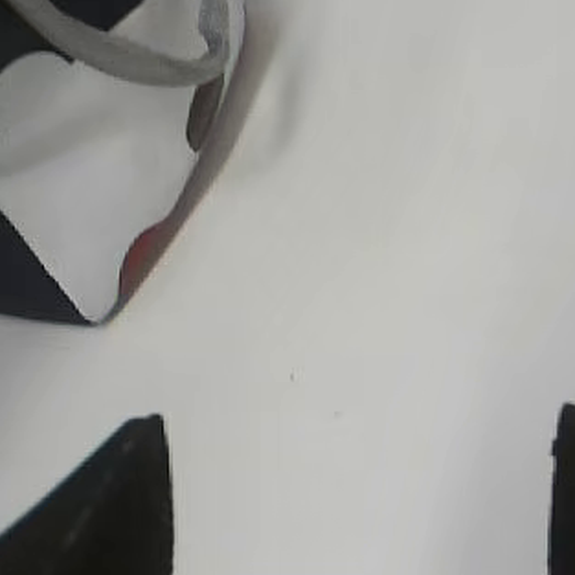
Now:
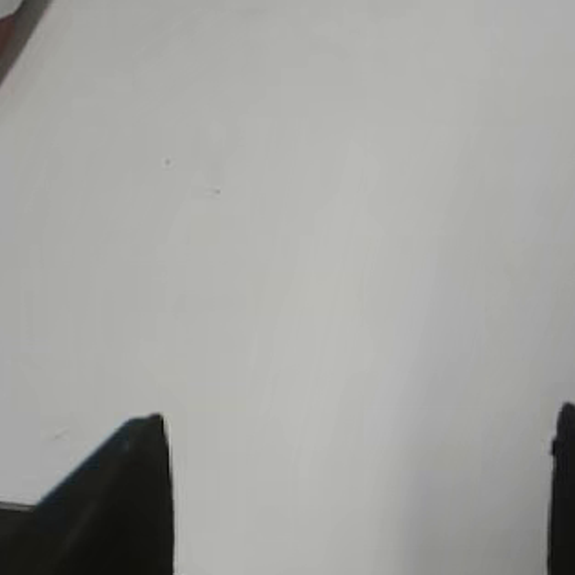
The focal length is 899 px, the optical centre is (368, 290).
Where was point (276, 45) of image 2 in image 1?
[405, 273]
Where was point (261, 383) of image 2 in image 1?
out of view
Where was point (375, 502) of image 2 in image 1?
out of view
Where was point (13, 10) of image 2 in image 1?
[166, 215]
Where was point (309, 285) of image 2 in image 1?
[414, 536]
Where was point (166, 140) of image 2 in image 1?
[291, 358]
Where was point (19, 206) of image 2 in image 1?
[148, 408]
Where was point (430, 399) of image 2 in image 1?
out of view
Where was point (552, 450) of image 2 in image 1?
on the gripper
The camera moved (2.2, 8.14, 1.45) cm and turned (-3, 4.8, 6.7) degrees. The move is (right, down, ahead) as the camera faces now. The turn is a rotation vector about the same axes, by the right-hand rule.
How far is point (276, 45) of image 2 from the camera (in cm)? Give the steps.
Match in image 1: (405, 273)
Lens distortion: small
Without the rotation = (405, 273) rotated by (3, -4.8, -6.7) degrees = (325, 226)
Shift in y = 226 - 45 = 181 px
Pixels from centre = 226 - 290 = -64 px
Depth = (focal length * move down - pixels from centre * move ahead) / shift = (899 * 8.14 - (-64) * 1.45) / 181 = (7317.86 - (-92.8)) / 181 = 7410.66 / 181 = 40.9 cm
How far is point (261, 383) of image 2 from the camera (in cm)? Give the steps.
Match in image 1: out of view, so can't triangulate
Depth: about 34.3 cm
